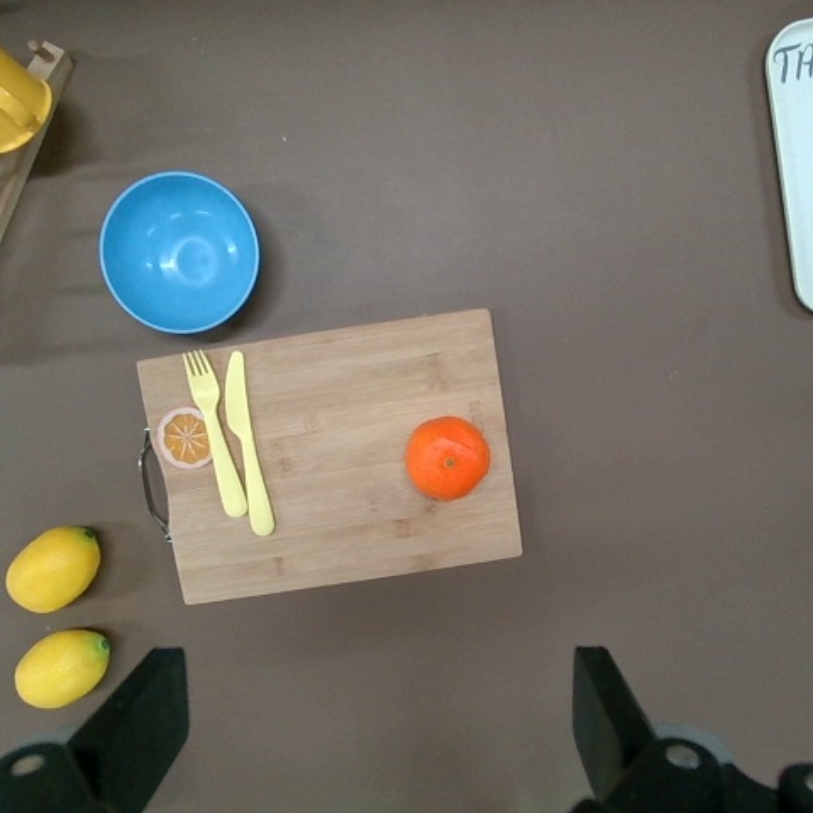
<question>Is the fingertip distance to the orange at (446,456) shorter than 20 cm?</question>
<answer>No.</answer>
